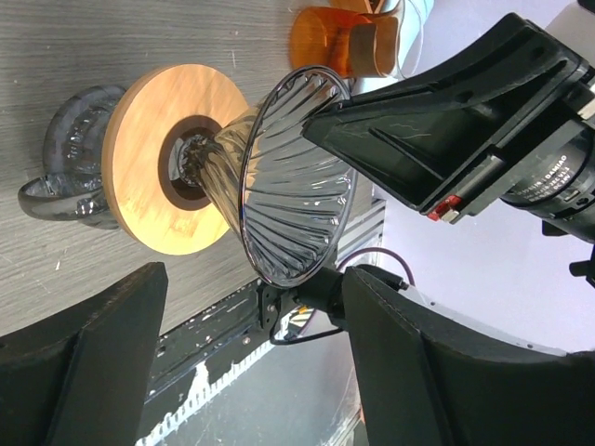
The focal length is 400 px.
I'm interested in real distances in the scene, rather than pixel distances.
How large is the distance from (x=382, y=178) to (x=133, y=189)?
0.463ft

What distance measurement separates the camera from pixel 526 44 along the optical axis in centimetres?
19.9

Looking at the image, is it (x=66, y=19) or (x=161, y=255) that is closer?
(x=66, y=19)

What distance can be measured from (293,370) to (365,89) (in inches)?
17.66

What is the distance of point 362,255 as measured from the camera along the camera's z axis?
79.9 centimetres

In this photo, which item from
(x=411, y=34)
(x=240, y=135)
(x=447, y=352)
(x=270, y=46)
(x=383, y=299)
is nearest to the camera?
(x=447, y=352)

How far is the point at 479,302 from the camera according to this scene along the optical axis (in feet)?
2.639

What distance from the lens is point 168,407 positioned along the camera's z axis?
43.1 cm

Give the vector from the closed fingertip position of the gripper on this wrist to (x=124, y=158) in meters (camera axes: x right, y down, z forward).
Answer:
(-0.075, -0.053, 0.058)

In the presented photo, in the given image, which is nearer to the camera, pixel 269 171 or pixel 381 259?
pixel 269 171

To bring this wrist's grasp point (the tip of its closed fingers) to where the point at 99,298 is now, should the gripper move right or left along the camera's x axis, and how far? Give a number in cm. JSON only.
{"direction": "left", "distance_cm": 3.4}

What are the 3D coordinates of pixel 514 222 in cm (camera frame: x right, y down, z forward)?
(37.3, -0.1, 73.1)

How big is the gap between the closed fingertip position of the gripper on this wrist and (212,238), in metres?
0.136

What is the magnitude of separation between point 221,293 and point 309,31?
0.328 metres

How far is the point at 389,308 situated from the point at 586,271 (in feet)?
0.785

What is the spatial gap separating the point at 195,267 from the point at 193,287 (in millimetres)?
23

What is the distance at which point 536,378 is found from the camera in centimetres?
4.9

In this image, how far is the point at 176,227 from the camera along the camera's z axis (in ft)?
0.812

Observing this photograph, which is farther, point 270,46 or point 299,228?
point 270,46

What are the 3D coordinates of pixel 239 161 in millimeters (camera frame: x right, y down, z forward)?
(-27, -28, 183)

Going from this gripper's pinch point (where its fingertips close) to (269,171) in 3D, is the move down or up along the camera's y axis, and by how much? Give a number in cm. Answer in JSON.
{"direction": "up", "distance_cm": 4.7}

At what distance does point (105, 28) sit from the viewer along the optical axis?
0.285 metres

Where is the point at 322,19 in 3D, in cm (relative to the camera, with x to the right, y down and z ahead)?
(2.9, -24.5, 48.8)

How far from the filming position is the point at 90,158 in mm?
252

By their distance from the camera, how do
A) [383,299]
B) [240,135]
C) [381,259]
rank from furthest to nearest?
[381,259], [240,135], [383,299]

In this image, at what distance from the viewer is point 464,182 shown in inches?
8.71

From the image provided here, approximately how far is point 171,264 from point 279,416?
1.314 feet
